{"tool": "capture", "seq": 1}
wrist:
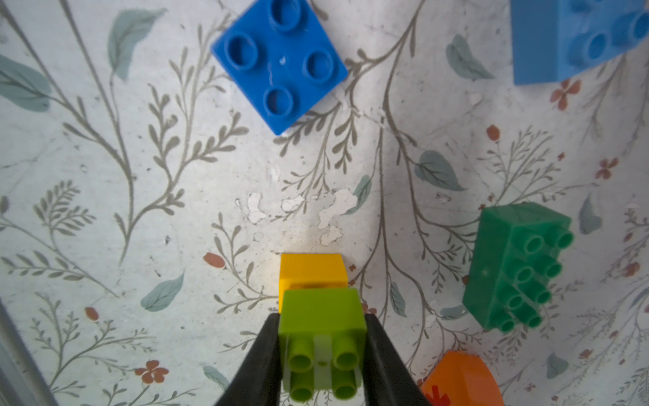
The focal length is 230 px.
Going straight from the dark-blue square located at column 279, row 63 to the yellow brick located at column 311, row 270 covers 8 centimeters.
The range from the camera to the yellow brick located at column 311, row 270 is 11 centimeters.
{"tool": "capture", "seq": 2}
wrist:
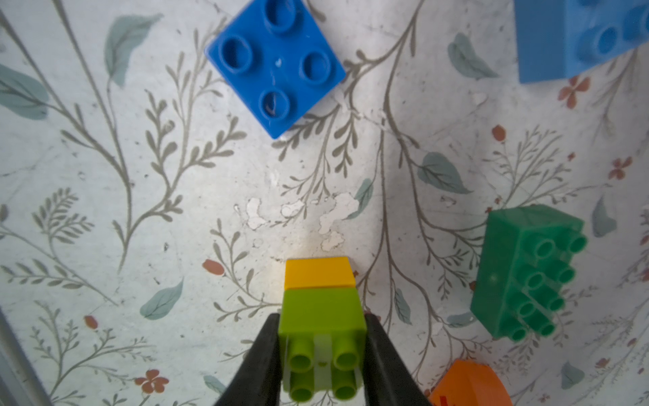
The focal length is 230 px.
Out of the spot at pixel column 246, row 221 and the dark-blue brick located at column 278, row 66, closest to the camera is the dark-blue brick located at column 278, row 66.
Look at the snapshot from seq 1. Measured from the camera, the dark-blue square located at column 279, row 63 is 8 centimeters away.
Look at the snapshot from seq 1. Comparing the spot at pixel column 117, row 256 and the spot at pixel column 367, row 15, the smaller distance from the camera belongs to the spot at pixel column 367, row 15.
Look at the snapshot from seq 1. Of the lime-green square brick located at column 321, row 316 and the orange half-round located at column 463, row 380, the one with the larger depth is the orange half-round.
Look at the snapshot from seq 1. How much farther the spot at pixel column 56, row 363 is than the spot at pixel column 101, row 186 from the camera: 3 centimeters.
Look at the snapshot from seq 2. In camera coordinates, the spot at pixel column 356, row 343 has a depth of 8 centimeters.
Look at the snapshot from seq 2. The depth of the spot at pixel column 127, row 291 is 11 centimeters.
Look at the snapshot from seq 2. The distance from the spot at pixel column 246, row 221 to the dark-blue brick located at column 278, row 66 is 6 centimeters.
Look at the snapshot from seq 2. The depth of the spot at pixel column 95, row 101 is 9 centimeters.
